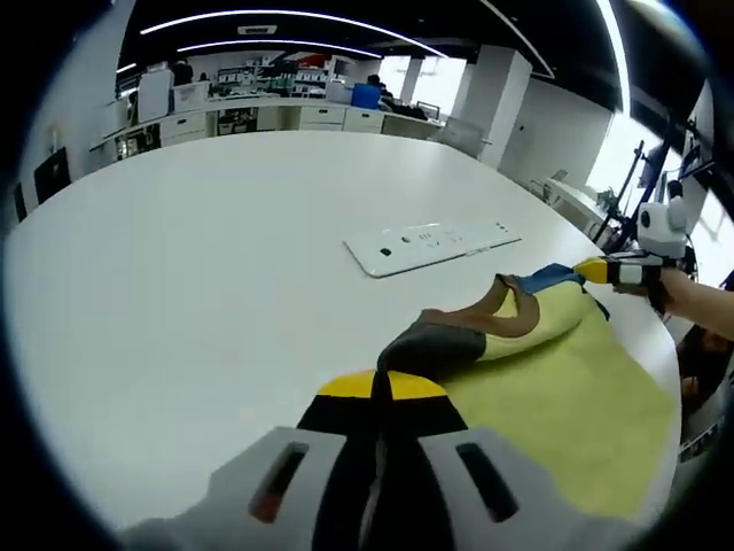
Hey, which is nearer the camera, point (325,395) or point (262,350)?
point (325,395)
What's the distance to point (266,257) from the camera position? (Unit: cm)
roughly 19.4 centimetres
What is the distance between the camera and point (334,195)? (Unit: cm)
roughly 30.7 centimetres
